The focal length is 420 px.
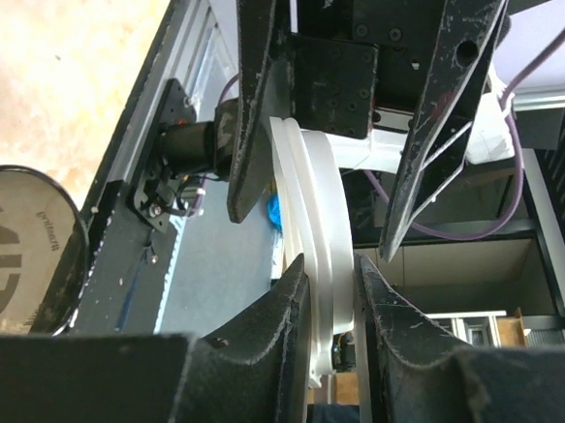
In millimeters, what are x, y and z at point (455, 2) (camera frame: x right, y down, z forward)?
(61, -74, 141)

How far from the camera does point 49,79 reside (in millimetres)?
364

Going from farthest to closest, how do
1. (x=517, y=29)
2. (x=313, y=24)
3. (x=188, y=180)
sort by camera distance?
(x=517, y=29)
(x=188, y=180)
(x=313, y=24)

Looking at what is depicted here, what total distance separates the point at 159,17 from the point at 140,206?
254 mm

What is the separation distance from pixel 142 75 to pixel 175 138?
81 mm

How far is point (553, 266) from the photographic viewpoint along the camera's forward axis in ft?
12.32

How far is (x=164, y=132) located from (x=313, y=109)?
338mm

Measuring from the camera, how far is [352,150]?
1.553ft

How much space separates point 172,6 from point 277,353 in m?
0.60

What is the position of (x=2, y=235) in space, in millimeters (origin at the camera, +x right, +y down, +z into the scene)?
(-157, 14, 255)

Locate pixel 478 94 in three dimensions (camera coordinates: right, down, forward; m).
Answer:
(0.084, -0.050, 0.170)

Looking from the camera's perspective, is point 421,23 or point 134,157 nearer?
point 421,23

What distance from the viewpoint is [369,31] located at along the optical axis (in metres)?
0.18

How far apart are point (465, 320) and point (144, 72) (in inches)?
148.77

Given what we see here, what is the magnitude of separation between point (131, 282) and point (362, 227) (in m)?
4.55

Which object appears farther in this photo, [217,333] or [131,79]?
[131,79]

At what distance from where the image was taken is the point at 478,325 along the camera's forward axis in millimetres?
3537

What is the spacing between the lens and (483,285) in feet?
13.70

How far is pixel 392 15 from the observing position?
173 millimetres

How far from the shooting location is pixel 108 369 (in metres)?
0.03

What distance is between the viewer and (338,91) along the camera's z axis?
0.20m

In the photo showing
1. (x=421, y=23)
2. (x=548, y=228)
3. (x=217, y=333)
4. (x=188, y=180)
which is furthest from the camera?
(x=548, y=228)

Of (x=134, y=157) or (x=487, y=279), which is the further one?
(x=487, y=279)
